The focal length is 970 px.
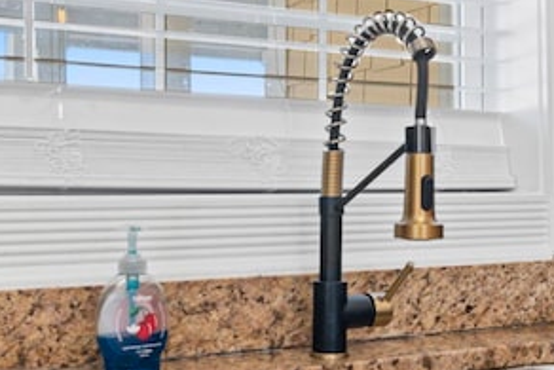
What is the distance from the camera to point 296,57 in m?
1.69

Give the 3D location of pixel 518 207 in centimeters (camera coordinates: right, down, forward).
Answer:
(43, 4, 168)

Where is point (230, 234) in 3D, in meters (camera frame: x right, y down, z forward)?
(-0.07, 0.07, 1.45)

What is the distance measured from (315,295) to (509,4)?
0.76 m

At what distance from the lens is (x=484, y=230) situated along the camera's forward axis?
1653 mm

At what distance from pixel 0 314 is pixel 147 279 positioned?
0.66ft

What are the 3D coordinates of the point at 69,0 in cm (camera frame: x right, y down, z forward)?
(-31, -27, 147)

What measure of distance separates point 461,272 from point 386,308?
0.81 ft

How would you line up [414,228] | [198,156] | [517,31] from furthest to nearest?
[517,31] → [198,156] → [414,228]

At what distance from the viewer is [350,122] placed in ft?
5.51

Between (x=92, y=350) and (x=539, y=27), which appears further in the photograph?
(x=539, y=27)

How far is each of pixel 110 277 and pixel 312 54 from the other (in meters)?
0.57

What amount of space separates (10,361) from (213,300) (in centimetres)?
29

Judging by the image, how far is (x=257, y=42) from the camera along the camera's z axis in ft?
5.26

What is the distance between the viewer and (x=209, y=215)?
144 cm

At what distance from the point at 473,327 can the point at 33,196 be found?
75cm

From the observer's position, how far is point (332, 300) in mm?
1378

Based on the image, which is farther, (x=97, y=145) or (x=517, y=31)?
(x=517, y=31)

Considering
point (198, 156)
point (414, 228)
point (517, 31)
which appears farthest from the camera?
point (517, 31)

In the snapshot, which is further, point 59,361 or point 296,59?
point 296,59

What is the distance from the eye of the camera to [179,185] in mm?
1485

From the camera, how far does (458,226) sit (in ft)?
5.36

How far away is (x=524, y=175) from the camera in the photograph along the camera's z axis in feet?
5.78
